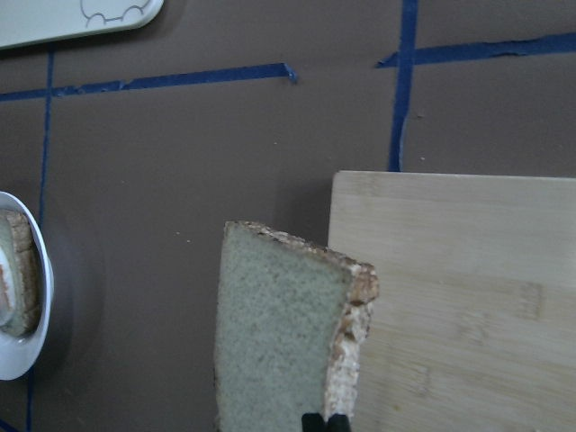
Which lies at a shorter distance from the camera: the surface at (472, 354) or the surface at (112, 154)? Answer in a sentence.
The surface at (472, 354) is in front.
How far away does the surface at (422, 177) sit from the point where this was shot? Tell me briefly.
Depth: 0.25 meters.
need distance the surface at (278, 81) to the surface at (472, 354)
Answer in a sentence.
I'd say 0.22 meters.
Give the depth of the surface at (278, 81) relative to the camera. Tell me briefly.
Close to 0.31 meters.
